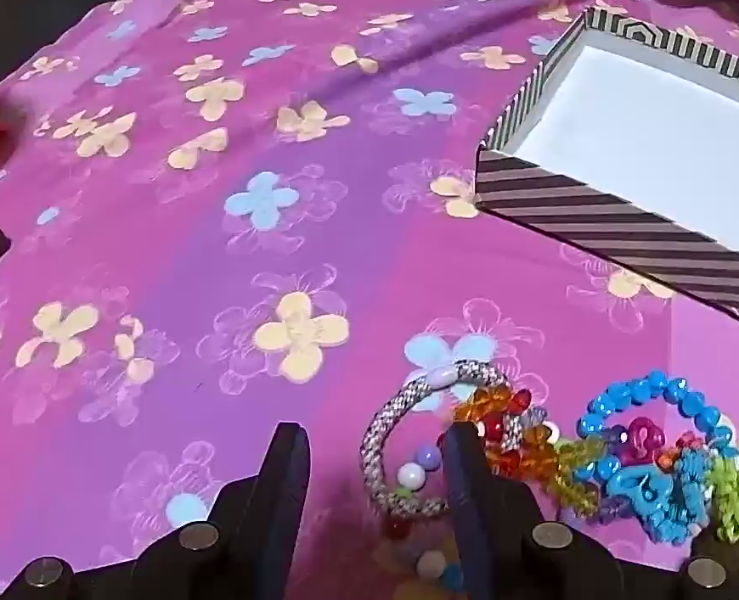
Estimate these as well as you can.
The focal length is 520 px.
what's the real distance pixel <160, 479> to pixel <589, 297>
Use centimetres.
19.6 centimetres.

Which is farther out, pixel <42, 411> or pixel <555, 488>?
Pixel <42, 411>.

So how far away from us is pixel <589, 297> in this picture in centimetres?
21.9 centimetres.

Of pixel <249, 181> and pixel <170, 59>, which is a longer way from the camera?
Pixel <170, 59>.

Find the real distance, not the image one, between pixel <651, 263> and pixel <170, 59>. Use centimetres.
40.6 centimetres.

